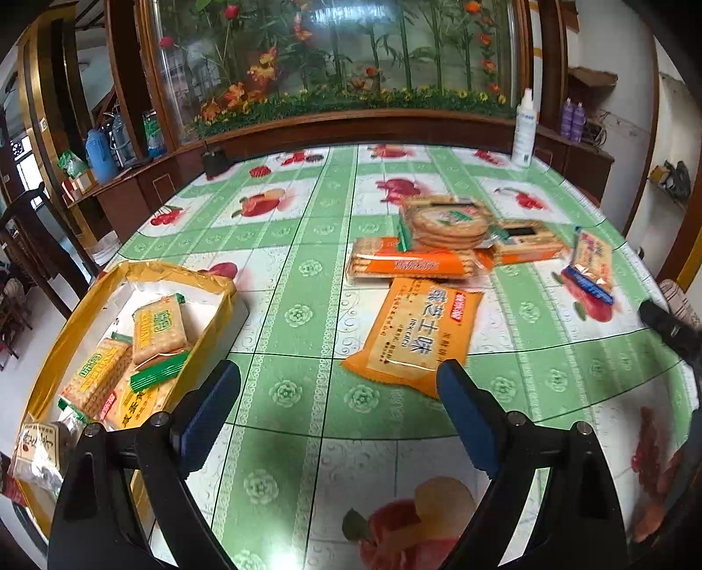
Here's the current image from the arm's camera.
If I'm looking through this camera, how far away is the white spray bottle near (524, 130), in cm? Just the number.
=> 37.3
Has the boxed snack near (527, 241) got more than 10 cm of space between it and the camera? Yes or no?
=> Yes.
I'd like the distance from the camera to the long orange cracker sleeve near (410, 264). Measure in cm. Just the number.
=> 20.5
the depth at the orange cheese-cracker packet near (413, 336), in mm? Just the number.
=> 170
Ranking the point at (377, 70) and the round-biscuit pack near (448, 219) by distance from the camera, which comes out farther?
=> point at (377, 70)
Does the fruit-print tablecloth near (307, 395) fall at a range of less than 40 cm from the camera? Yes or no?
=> Yes.
